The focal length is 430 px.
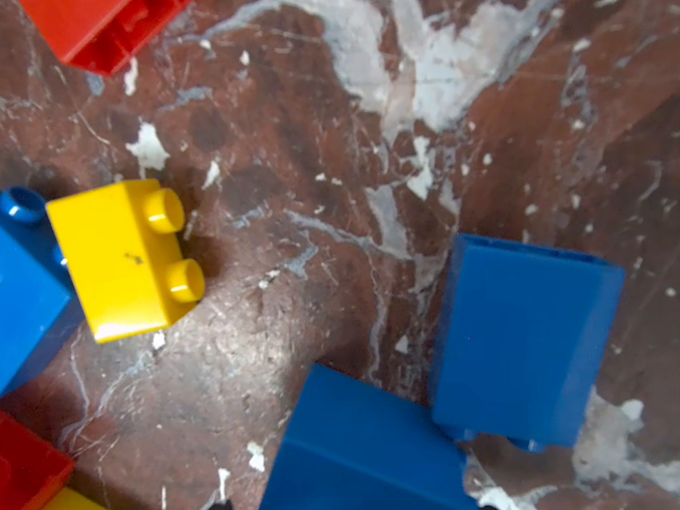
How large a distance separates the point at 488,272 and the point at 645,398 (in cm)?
5.7

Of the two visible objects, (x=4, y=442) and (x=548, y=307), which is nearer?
(x=548, y=307)

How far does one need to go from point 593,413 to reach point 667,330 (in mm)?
25

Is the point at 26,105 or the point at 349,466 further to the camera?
the point at 26,105

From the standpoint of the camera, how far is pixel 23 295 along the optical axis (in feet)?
0.34

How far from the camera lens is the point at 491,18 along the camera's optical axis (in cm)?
9.3

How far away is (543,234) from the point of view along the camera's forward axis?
0.328 feet

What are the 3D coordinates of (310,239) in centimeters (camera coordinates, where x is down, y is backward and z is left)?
(-0.3, -10.7, 0.7)

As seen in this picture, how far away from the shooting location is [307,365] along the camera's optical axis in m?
0.11

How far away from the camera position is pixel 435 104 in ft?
0.32

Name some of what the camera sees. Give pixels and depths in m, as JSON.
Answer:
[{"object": "blue lego", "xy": [346, 454], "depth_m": 0.084}]

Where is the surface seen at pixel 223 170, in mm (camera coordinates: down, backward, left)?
(-19, -107, 28)

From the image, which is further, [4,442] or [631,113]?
[4,442]

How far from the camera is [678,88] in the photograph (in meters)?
0.09

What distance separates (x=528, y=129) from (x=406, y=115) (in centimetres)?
2.7

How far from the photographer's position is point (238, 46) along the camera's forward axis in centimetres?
10.1

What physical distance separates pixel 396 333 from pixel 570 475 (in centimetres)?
5.8

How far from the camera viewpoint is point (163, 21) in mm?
100
